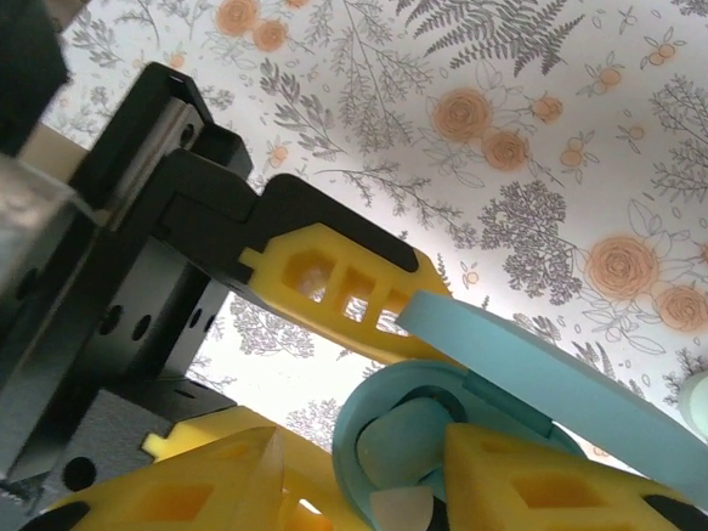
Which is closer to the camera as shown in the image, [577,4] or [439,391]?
[439,391]

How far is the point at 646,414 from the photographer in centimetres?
6.7

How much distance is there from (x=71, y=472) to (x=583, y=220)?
0.301 m

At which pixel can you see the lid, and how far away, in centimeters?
(573, 394), 7.1 centimeters

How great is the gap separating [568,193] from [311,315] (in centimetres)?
26.3

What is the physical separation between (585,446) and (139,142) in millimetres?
291

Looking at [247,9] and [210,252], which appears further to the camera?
[247,9]

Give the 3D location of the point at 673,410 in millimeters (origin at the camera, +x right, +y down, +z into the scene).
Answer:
(188, 85, 275)

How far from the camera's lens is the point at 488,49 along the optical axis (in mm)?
339

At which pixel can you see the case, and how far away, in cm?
(367, 461), 9.6 cm

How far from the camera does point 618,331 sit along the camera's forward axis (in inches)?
11.39

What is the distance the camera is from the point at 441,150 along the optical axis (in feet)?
1.105

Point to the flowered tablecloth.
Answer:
(548, 133)

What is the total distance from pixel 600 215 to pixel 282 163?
22.9 cm

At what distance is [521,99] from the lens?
1.073 ft

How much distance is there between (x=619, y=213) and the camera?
29.9 centimetres

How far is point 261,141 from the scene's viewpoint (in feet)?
1.237

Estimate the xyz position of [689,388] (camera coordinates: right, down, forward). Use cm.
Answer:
(18.7, 6.8, 26.0)

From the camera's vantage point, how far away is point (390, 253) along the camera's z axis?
0.106 meters

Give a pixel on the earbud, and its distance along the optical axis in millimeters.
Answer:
[407,444], 95 millimeters

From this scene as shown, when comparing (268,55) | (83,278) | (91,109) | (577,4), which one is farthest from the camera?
(91,109)
